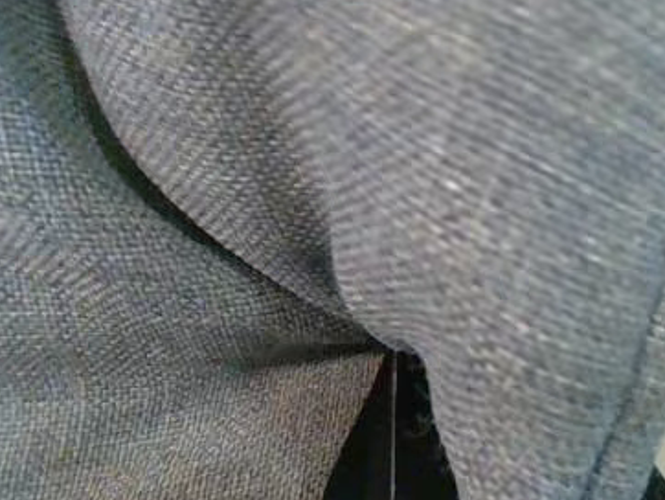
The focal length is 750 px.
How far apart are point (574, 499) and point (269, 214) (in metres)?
0.040

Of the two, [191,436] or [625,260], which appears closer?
[625,260]

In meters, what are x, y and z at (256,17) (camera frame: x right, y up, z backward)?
(-0.006, 0.020, -0.064)

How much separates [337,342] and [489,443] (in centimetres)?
4.5

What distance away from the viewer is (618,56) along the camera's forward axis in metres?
0.053

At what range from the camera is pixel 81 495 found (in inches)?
4.03

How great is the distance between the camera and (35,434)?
10.2cm

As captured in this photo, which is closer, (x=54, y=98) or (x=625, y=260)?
(x=625, y=260)

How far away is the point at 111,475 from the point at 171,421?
10 mm

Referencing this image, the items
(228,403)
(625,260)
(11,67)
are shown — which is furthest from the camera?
(228,403)

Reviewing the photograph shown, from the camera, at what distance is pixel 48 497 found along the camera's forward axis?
10.3cm

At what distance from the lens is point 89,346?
94mm

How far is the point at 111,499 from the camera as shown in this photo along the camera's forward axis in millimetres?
102

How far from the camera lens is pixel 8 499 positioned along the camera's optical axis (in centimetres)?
10.3

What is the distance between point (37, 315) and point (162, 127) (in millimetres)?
29

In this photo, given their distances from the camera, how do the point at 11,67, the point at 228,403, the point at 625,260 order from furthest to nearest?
the point at 228,403
the point at 11,67
the point at 625,260

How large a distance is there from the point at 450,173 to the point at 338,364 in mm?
51

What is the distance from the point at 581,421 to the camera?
0.189 ft

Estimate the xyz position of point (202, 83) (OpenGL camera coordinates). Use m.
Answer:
(-0.012, 0.015, -0.070)

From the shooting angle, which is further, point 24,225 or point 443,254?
point 24,225

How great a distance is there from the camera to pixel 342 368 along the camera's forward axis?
103mm

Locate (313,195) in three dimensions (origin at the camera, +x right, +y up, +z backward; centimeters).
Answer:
(-0.2, 0.5, -7.3)

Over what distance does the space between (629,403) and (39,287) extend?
0.063m
